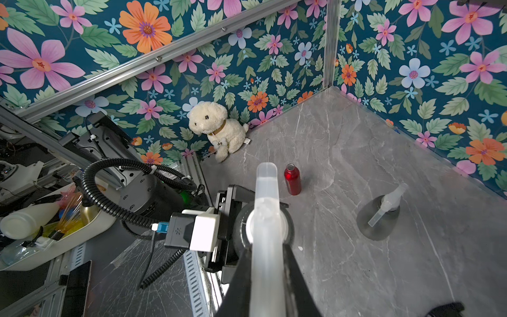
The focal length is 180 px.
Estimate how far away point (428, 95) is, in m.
0.532
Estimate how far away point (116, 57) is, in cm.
48.9
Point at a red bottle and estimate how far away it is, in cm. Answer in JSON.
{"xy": [293, 178], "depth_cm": 52.6}
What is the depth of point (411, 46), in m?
0.517
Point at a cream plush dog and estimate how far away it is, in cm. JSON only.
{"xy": [224, 130], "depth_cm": 69.8}
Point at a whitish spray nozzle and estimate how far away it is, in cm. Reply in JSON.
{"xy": [391, 198], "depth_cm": 34.8}
